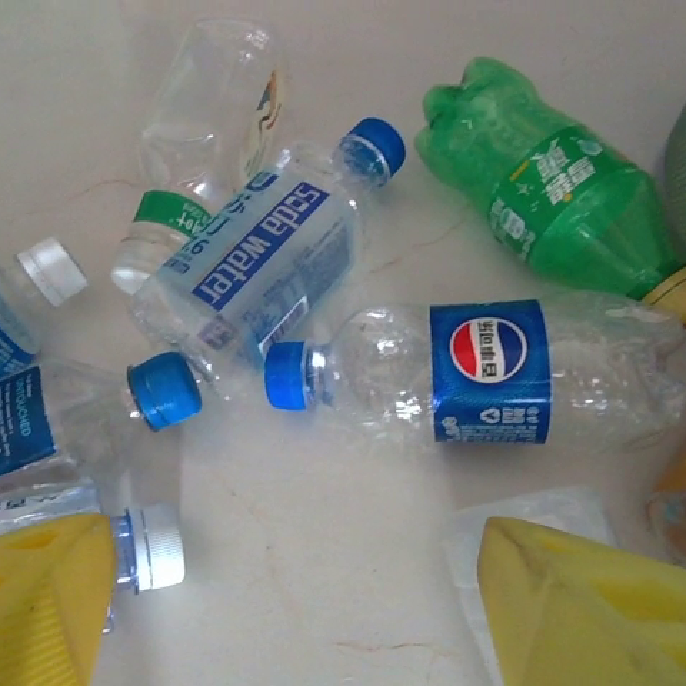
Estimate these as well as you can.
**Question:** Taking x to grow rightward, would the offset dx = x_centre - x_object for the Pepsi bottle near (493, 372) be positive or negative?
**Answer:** Negative.

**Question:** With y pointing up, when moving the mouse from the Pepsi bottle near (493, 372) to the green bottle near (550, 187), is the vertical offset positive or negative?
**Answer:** Positive.

